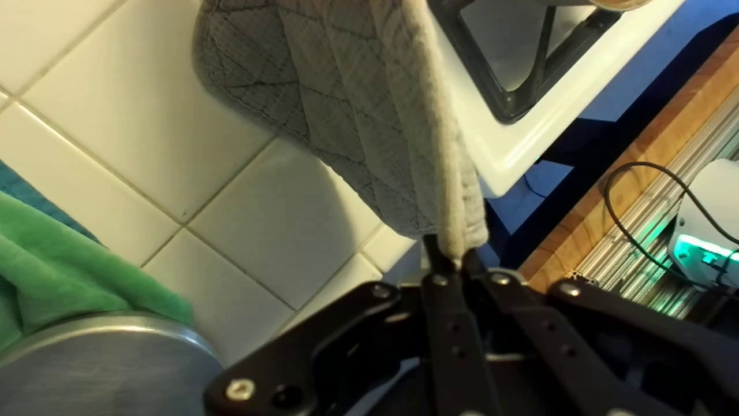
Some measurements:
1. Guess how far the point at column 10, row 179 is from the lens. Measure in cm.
23.3 centimetres
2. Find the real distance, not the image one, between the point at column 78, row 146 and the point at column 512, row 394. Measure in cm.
26.6 centimetres
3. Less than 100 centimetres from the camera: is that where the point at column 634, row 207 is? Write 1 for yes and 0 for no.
1
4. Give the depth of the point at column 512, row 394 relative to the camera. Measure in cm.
8.5 centimetres
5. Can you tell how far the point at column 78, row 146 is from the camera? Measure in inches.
9.7 inches
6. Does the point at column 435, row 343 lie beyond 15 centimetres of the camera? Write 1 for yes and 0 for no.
0
